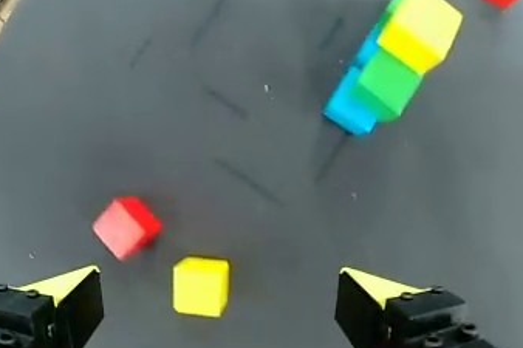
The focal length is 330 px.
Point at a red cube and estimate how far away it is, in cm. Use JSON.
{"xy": [127, 225], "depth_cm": 20.7}
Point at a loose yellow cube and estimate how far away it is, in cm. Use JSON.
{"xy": [200, 288], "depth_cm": 19.5}
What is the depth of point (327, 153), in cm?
21.1
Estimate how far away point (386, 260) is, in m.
0.198
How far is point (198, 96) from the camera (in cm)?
23.1
